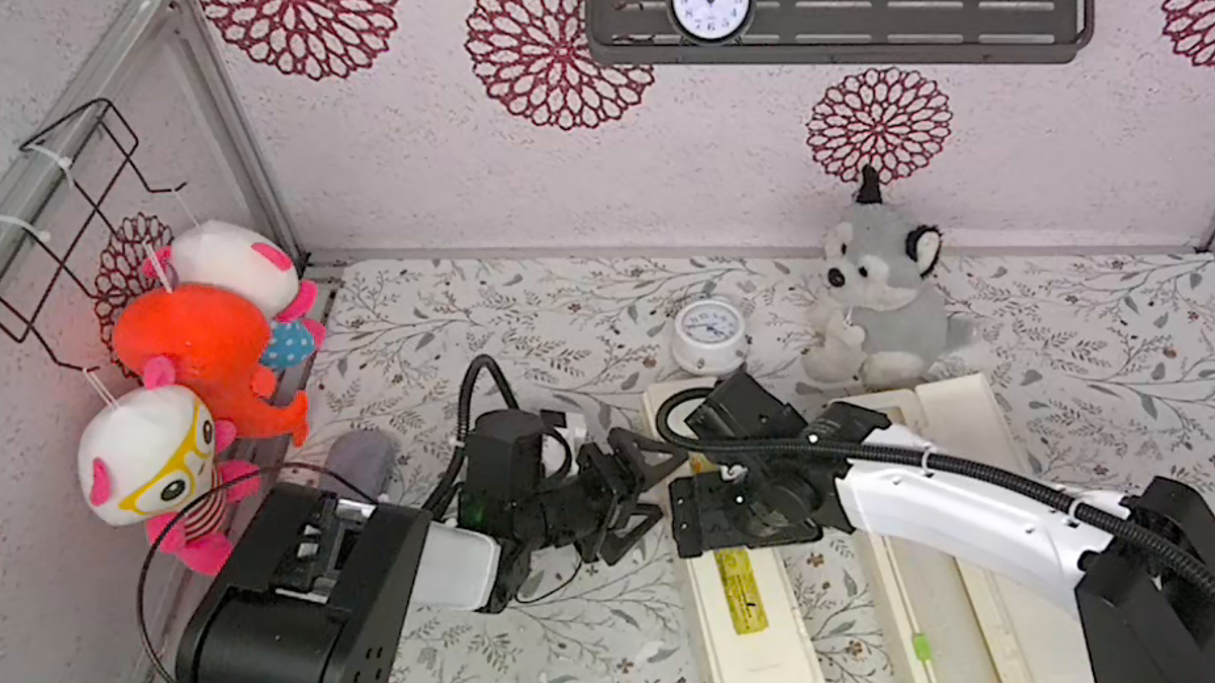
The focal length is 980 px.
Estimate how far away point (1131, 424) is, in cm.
108.2
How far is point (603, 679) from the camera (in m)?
0.896
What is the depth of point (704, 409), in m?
0.734
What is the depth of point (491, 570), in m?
0.723
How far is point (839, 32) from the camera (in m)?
0.957
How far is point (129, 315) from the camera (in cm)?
91.5
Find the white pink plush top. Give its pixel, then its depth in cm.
(238, 259), 96.5 cm
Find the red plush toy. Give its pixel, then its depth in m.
(212, 338), 0.890 m
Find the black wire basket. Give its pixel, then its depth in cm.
(61, 181), 79.4 cm
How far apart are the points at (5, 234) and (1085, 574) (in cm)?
79.0
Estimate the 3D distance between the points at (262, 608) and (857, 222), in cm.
66.2
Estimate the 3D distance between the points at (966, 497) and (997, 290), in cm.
67.6
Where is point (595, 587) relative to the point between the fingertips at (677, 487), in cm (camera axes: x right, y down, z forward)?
-8.0, 9.8, 0.1
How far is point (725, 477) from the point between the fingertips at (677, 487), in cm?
13.6
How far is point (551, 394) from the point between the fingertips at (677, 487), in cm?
22.8
